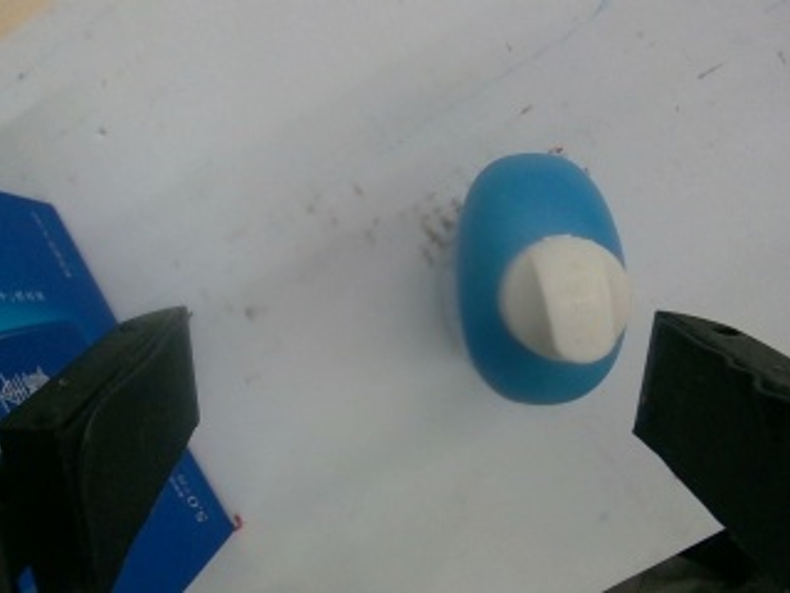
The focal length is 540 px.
Determine whether the round white cap is wider than 7.3 centimetres. Write 1 for yes and 0 for no.
=> 0
Would the blue bottle go between two walls 7 centimetres apart? Write 1 for yes and 0 for no.
=> 1
how long the blue bottle is? Tell me briefly.
=> Approximately 8.2 centimetres.
How much distance lies between the round white cap near (x=566, y=300) and the blue bottle near (x=539, y=273), point to point? Answer in a sentence.
=> That's roughly 1.0 centimetres.
